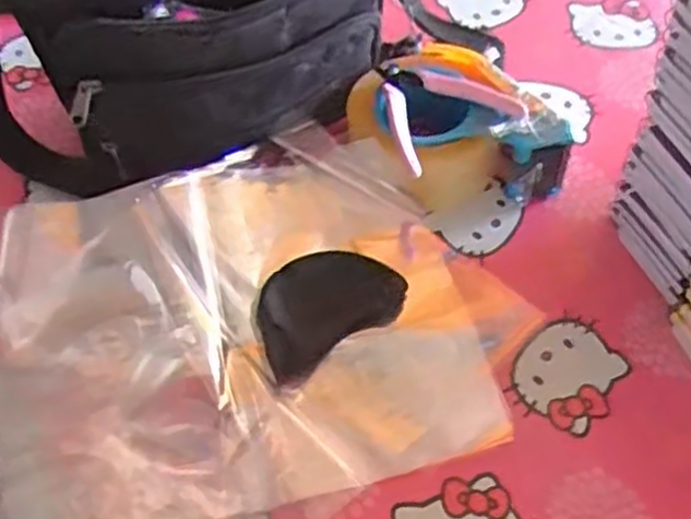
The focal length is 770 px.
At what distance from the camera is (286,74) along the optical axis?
581 mm

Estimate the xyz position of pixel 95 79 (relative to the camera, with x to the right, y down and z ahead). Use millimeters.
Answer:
(-165, -115, 542)

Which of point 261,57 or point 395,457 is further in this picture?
point 261,57

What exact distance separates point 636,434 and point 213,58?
15.07 inches

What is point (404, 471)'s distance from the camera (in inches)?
18.99

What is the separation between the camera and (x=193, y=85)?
55.5 cm

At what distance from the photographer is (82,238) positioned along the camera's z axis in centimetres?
56.9

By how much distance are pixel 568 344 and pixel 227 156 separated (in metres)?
0.288

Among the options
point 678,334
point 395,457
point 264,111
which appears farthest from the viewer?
point 264,111

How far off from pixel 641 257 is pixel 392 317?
0.200 metres

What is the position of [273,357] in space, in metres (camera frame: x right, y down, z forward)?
(-0.048, 0.069, 0.522)

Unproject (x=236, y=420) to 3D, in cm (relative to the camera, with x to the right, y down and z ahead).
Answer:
(-7.1, 10.7, 49.6)

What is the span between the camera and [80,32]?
535 mm

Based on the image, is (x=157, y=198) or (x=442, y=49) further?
(x=442, y=49)

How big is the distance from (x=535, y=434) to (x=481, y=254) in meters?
0.153

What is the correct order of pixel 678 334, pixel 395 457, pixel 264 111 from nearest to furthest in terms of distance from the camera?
pixel 395 457 → pixel 678 334 → pixel 264 111

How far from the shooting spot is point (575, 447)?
1.619ft

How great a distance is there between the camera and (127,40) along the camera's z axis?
539 millimetres

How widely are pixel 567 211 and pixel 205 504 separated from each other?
0.355 metres

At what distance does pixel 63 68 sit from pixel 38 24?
32mm

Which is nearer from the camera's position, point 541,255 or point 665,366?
point 665,366

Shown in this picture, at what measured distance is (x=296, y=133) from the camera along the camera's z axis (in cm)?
59.4

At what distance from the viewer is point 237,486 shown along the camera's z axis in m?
0.476
